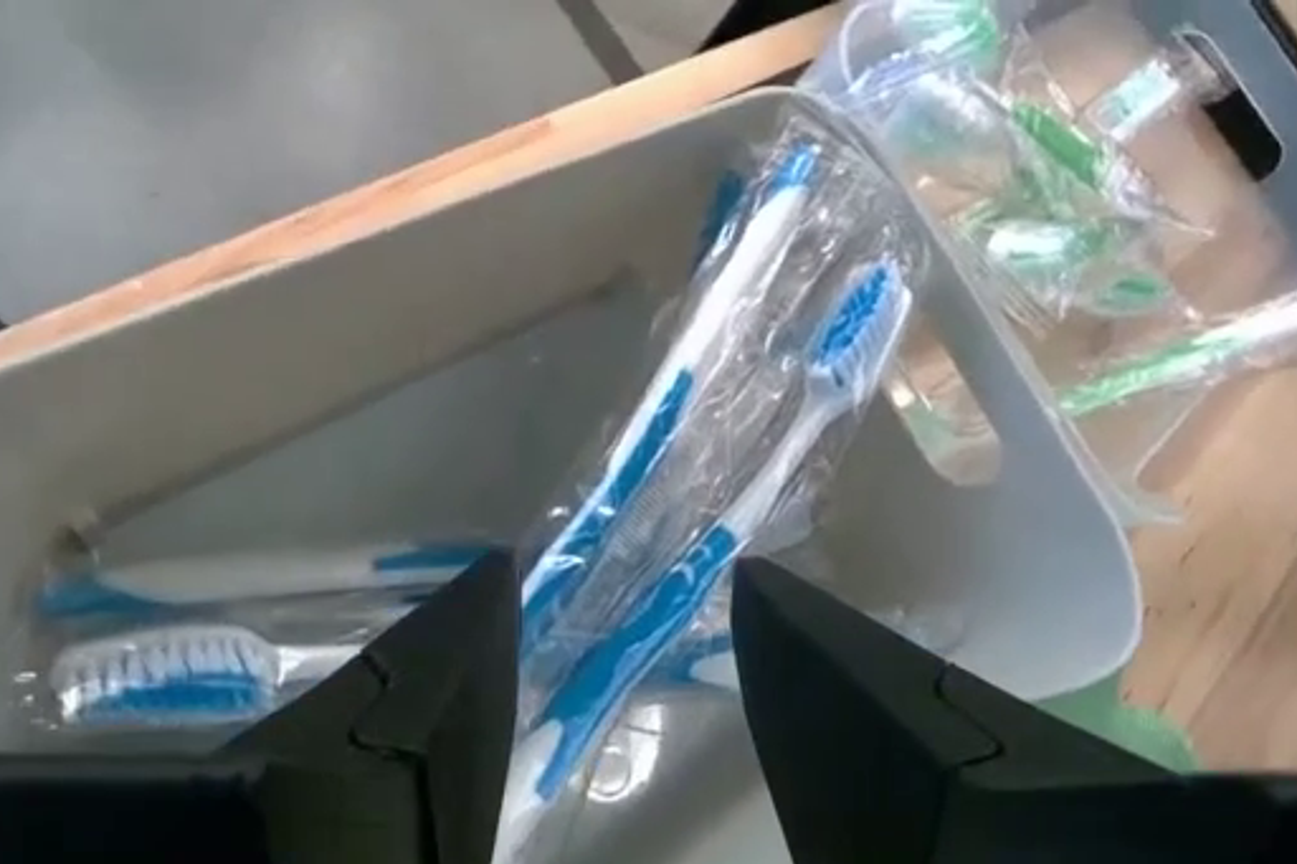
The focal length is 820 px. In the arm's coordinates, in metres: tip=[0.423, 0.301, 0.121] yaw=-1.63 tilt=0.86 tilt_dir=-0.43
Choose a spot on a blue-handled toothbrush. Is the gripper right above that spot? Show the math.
Blue-handled toothbrush: at (849, 350)
Going straight down, the gripper lands at: (456, 697)
Error right in the image: about 0.058 m
Error up in the image: about 0.061 m
Image right, in the arm's axes = (cos(yaw), sin(yaw)) = (cos(-1.63), sin(-1.63)) = (-0.059, -0.998)
Image up, in the arm's axes = (-sin(yaw), cos(yaw)) = (0.998, -0.059)
Move = error right * image right + error up * image up = 0.058 * (-0.059, -0.998) + 0.061 * (0.998, -0.059) = (0.057, -0.061) m
New position = tip + move = (0.423, 0.301) + (0.057, -0.061) = (0.480, 0.240) m
Distance to move = sqrt(0.057^2 + (-0.061)^2) = 0.083 m
Lined up (within 0.02 m)? 0.083 >= 0.02, so no
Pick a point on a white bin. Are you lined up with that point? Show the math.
White bin: at (328, 368)
Going straight down, the gripper lands at: (456, 697)
Error right in the image: about -0.039 m
Error up in the image: about 0.055 m
Image right, in the arm's axes = (cos(yaw), sin(yaw)) = (cos(-1.63), sin(-1.63)) = (-0.059, -0.998)
Image up, in the arm's axes = (-sin(yaw), cos(yaw)) = (0.998, -0.059)
Move = error right * image right + error up * image up = -0.039 * (-0.059, -0.998) + 0.055 * (0.998, -0.059) = (0.057, 0.036) m
New position = tip + move = (0.423, 0.301) + (0.057, 0.036) = (0.480, 0.337) m
Distance to move = sqrt(0.057^2 + 0.036^2) = 0.067 m
Lined up (within 0.02 m)? 0.067 >= 0.02, so no
